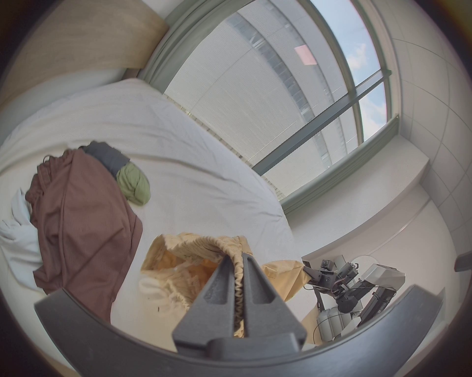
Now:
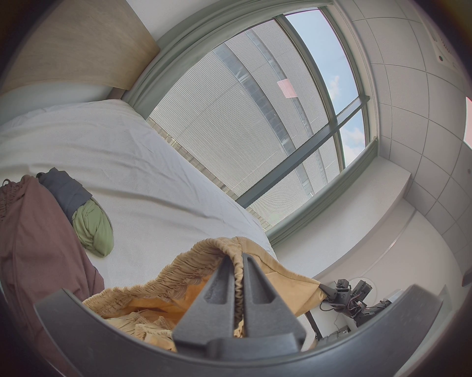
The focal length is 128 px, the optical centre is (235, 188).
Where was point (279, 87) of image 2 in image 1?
[298, 54]
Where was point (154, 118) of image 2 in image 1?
[170, 92]
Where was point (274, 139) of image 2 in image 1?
[293, 107]
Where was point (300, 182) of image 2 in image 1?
[319, 154]
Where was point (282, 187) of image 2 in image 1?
[298, 156]
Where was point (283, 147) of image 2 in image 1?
[303, 116]
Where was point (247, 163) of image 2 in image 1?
[263, 131]
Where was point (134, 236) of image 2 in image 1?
[166, 190]
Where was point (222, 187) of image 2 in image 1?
[239, 155]
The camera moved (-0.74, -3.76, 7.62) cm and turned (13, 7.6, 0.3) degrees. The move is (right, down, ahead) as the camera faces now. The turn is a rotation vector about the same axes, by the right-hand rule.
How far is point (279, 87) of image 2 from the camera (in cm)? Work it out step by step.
In image 1: (298, 54)
Lens distortion: too large to triangulate
Estimated depth ≈ 101.4 cm
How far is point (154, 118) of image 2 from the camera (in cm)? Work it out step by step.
In image 1: (170, 92)
Lens distortion: too large to triangulate
Estimated depth ≈ 89.3 cm
